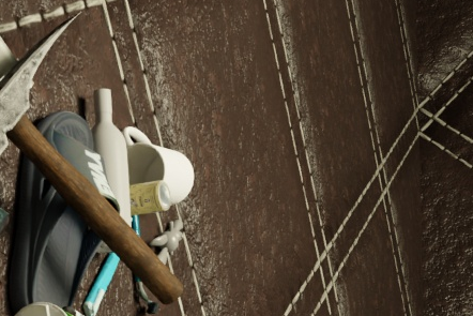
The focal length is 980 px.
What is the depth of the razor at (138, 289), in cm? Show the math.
Edges: (132, 216), (155, 313)
True span across the line of sight ≈ 13.0 cm
Apparent span = √((155 − 132)² + (313 − 216)²) = 100 px
Depth = focal length × true span ÷ apparent span = 980 × 13.0 ÷ 100 = 127.4 cm
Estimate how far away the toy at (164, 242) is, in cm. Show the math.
Edges: (154, 250), (183, 222)
True span across the line of sight ≈ 5.5 cm
Apparent span = √((183 − 154)² + (250 − 222)²) = 40 px
Depth = focal length × true span ÷ apparent span = 980 × 5.5 ÷ 40 = 134.8 cm
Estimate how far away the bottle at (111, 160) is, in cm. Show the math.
Edges: (106, 88), (130, 233)
True span across the line of sight ≈ 17.7 cm
Apparent span = √((130 − 106)² + (233 − 88)²) = 147 px
Depth = focal length × true span ÷ apparent span = 980 × 17.7 ÷ 147 = 118.0 cm
